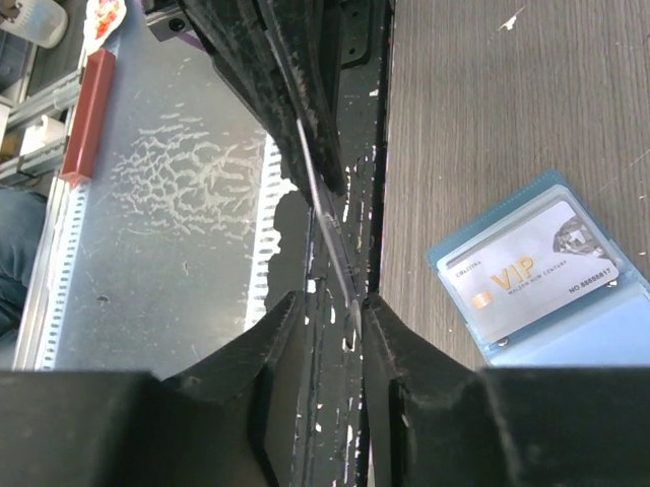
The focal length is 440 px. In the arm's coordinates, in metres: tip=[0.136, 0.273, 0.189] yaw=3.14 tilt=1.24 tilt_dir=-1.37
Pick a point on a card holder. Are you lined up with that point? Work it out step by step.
Card holder: at (561, 306)
Spot straight below the gripper: (467, 344)
Gap right in the picture ≈ 0.061 m
Gap up in the picture ≈ 0.018 m
Picture right, in the arm's axes = (cos(yaw), sin(yaw)) = (cos(3.14), sin(3.14)) = (-1.000, 0.002)
Picture up, in the arm's axes = (-sin(yaw), cos(yaw)) = (-0.002, -1.000)
Move = gap right × picture right + gap up × picture up = 0.061 × (-1.000, 0.002) + 0.018 × (-0.002, -1.000) = (-0.061, -0.018) m
New position = tip + move = (0.136, 0.273) + (-0.061, -0.018) = (0.075, 0.255) m
Distance to move = √((-0.061)² + (-0.018)²) = 0.064 m
Lined up (within 0.02 m)? 0.064 ≥ 0.02, so no
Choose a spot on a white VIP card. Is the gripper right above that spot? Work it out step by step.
White VIP card: at (542, 264)
Spot straight below the gripper: (467, 344)
Gap right in the picture ≈ 0.055 m
Gap up in the picture ≈ 0.043 m
Picture right, in the arm's axes = (cos(yaw), sin(yaw)) = (cos(3.14), sin(3.14)) = (-1.000, 0.002)
Picture up, in the arm's axes = (-sin(yaw), cos(yaw)) = (-0.002, -1.000)
Move = gap right × picture right + gap up × picture up = 0.055 × (-1.000, 0.002) + 0.043 × (-0.002, -1.000) = (-0.055, -0.043) m
New position = tip + move = (0.136, 0.273) + (-0.055, -0.043) = (0.081, 0.230) m
Distance to move = √((-0.055)² + (-0.043)²) = 0.070 m
Lined up (within 0.02 m)? 0.070 ≥ 0.02, so no
